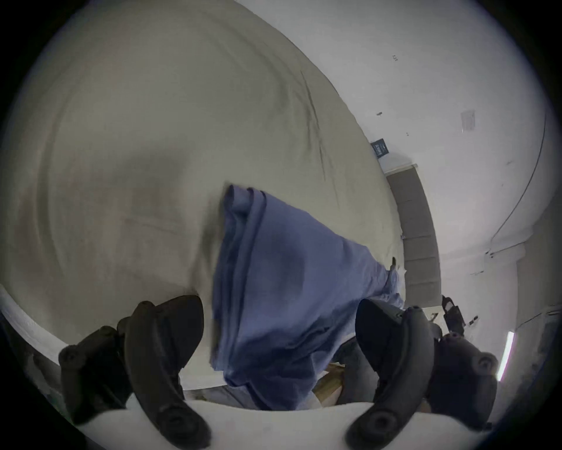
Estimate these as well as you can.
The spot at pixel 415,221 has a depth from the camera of 93.7 centimeters.
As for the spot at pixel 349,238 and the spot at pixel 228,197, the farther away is the spot at pixel 349,238.
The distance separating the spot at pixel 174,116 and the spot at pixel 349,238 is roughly 35.3 centimeters.
